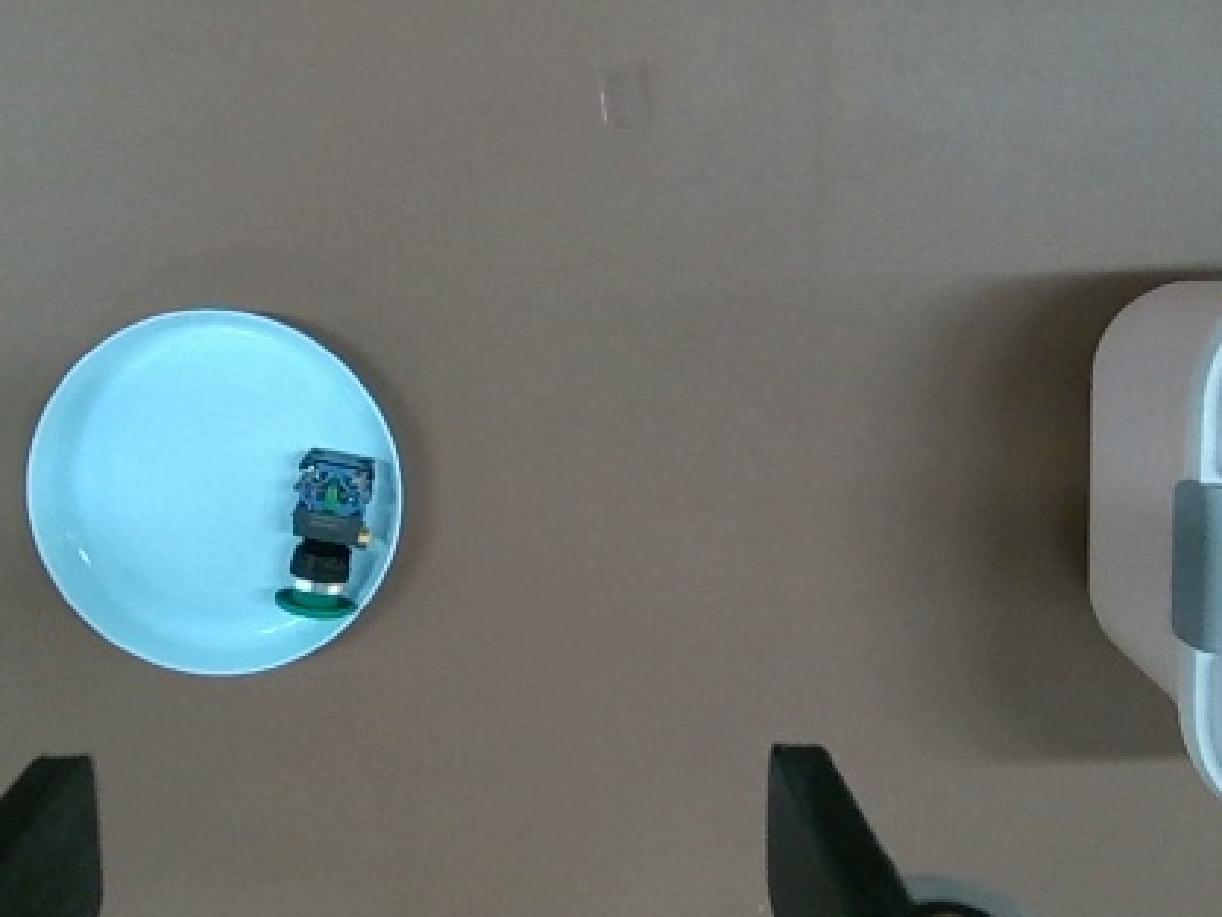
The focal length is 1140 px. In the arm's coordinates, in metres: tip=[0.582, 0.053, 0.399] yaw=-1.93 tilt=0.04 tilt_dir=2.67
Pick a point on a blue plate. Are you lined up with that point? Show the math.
Blue plate: at (171, 437)
Spot straight below the gripper: (494, 361)
Error right in the image ≈ -0.162 m
Error up in the image ≈ -0.034 m
Image right, in the arm's axes = (cos(yaw), sin(yaw)) = (cos(-1.93), sin(-1.93)) = (-0.352, -0.936)
Image up, in the arm's axes = (-sin(yaw), cos(yaw)) = (0.936, -0.352)
Move = error right * image right + error up * image up = -0.162 * (-0.352, -0.936) + (-0.034) * (0.936, -0.352) = (0.025, 0.164) m
Goal = tip + move = (0.582, 0.053) + (0.025, 0.164) = (0.607, 0.217) m
Length of the move = sqrt(0.025^2 + 0.164^2) = 0.166 m
Lined up (within 0.02 m)? 0.166 >= 0.02, so no
